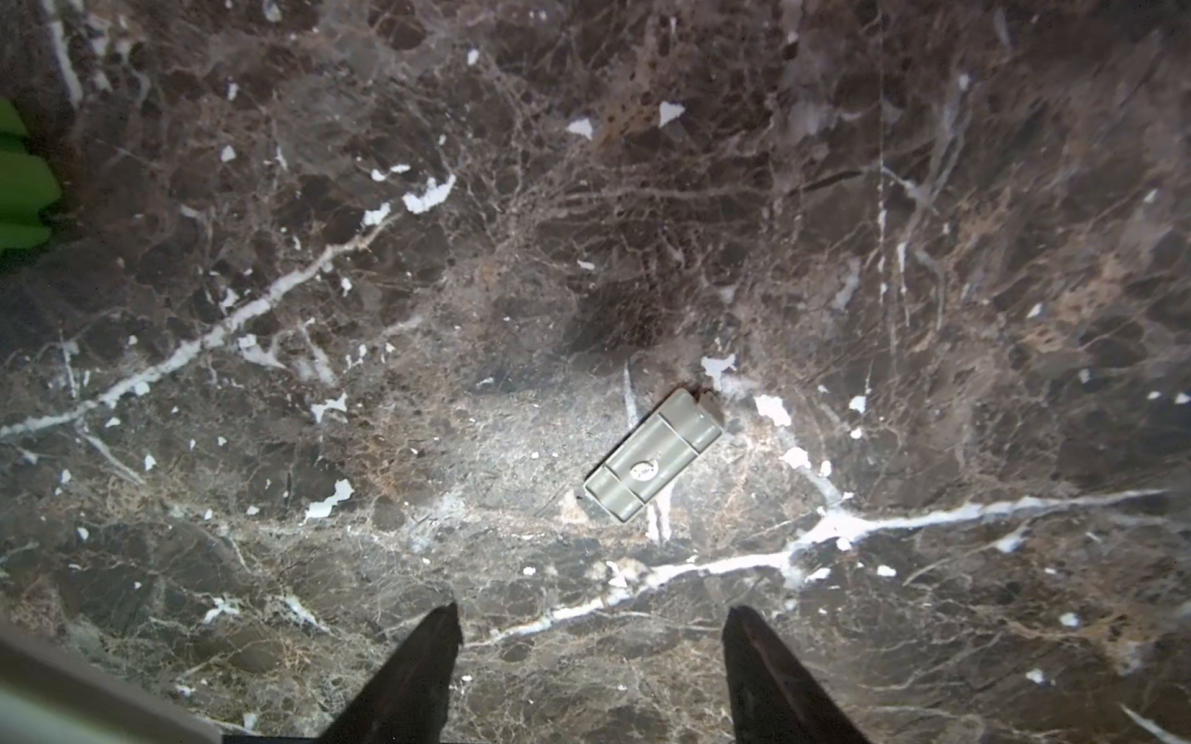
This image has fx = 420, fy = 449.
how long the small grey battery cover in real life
approx. 5.9 centimeters
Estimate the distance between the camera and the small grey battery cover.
approx. 15.6 centimeters
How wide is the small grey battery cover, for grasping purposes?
approx. 2.3 centimeters
